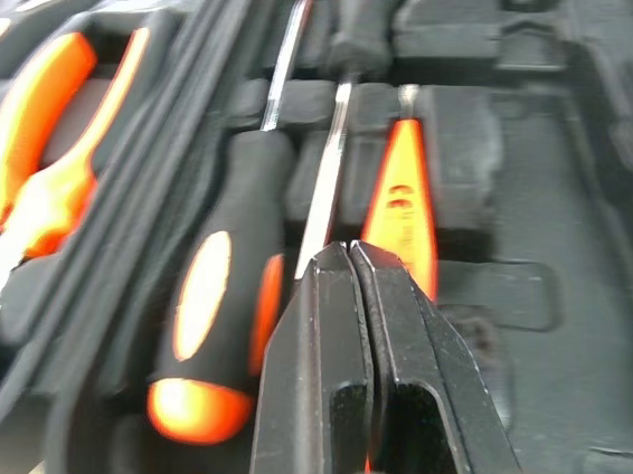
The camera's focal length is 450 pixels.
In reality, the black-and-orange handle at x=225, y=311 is 2.3 cm wide.
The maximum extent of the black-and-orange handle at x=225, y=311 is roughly 8.4 cm.
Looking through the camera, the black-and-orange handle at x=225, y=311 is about 9.5 cm away.
